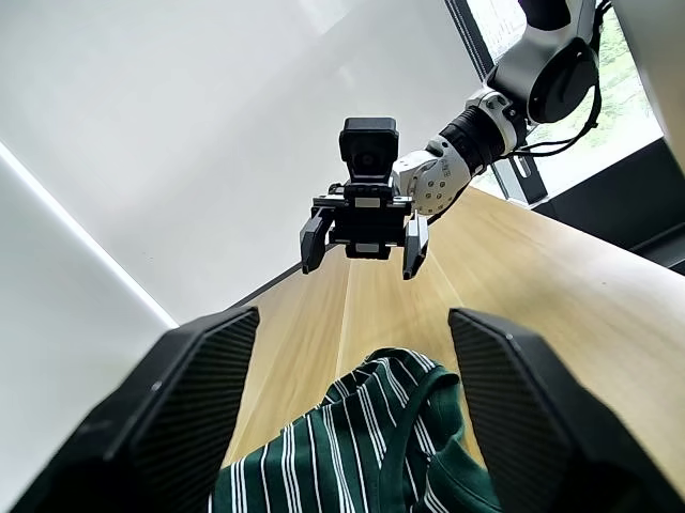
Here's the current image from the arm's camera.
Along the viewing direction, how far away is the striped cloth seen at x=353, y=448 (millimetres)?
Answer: Roughly 256 mm.
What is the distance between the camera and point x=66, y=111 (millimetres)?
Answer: 827 mm, roughly.
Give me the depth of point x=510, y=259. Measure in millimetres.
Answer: The camera is 346 mm from point x=510, y=259.
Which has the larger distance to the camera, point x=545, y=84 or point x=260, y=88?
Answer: Looks like point x=260, y=88.
